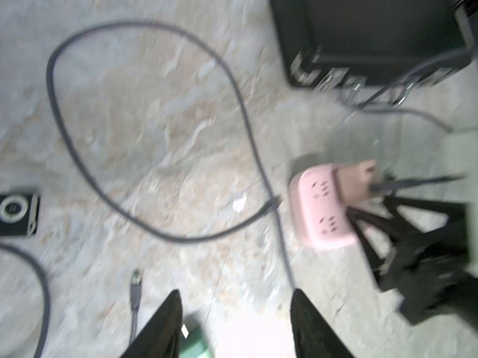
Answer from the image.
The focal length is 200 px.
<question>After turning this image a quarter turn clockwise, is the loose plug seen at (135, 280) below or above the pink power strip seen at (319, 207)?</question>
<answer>Above</answer>
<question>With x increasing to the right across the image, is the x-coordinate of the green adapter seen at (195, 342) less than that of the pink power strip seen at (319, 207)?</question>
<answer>Yes</answer>
